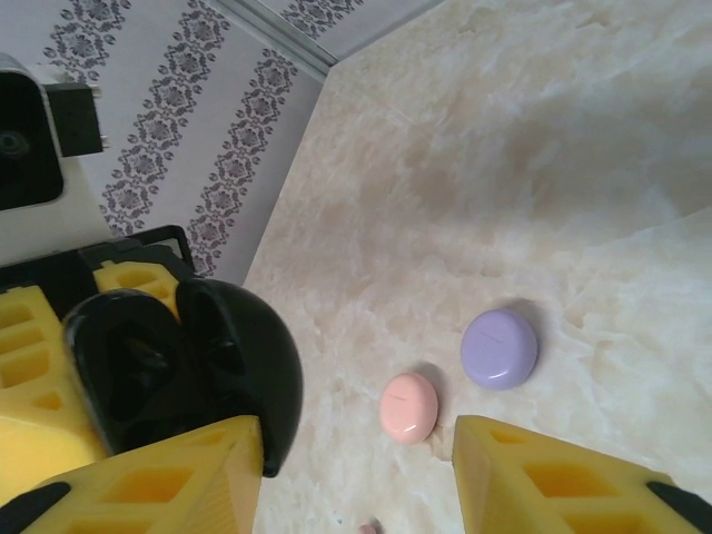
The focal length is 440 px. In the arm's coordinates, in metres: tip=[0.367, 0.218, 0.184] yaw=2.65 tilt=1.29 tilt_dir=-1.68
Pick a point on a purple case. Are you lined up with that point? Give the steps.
Purple case: at (501, 348)
Going straight down, the gripper lands at: (688, 512)
Gap right in the image: about -0.054 m
Gap up in the image: about 0.090 m
Image right, in the arm's axes = (cos(yaw), sin(yaw)) = (cos(2.65), sin(2.65)) = (-0.882, 0.472)
Image up, in the arm's axes = (-sin(yaw), cos(yaw)) = (-0.472, -0.882)
Move = gap right * image right + gap up * image up = -0.054 * (-0.882, 0.472) + 0.090 * (-0.472, -0.882) = (0.005, -0.105) m
Target = tip + move = (0.367, 0.218) + (0.005, -0.105) = (0.372, 0.113) m
Distance to move = sqrt(0.005^2 + (-0.105)^2) = 0.105 m
Lined up (within 0.02 m)? 0.105 >= 0.02, so no
